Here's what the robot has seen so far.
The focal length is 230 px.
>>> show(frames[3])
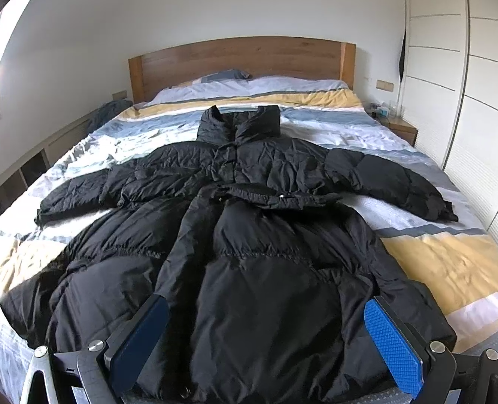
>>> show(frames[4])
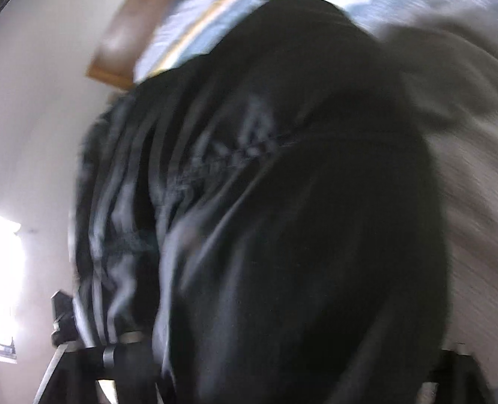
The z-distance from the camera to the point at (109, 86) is 142.3 centimeters.
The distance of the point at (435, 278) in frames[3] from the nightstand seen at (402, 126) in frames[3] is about 161.5 centimeters.
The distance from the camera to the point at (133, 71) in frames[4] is 129.0 centimeters.
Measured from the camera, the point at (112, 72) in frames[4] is 124.7 centimeters away.
